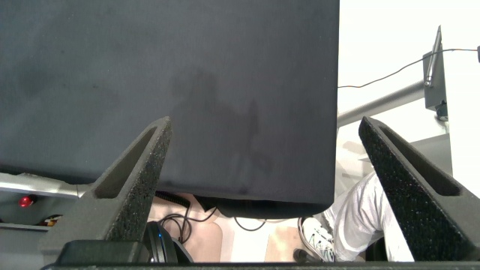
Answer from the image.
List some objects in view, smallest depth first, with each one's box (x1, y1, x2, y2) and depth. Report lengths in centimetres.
1. grey metal bracket: [423, 26, 448, 122]; 61.4 cm
2. red button: [19, 196, 34, 208]; 66.7 cm
3. black cable: [158, 208, 218, 244]; 96.5 cm
4. white sneaker: [298, 218, 335, 262]; 104.6 cm

